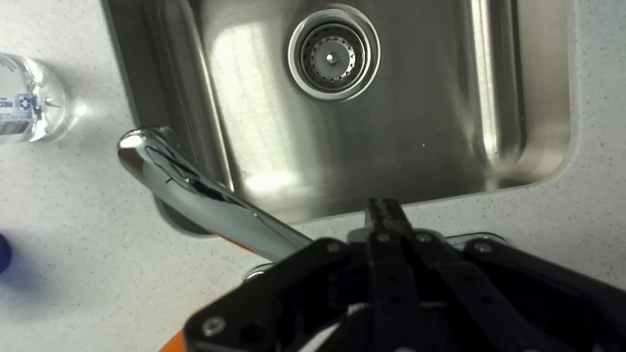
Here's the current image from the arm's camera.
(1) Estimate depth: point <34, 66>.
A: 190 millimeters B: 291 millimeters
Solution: B
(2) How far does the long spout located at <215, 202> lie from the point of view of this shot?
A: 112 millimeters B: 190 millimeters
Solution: B
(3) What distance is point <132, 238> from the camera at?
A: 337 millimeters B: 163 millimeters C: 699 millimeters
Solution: A
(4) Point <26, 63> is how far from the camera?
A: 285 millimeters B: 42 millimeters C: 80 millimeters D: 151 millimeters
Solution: A
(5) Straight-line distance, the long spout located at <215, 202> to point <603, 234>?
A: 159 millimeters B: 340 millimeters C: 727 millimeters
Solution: B
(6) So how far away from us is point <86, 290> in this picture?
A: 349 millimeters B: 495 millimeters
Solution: A
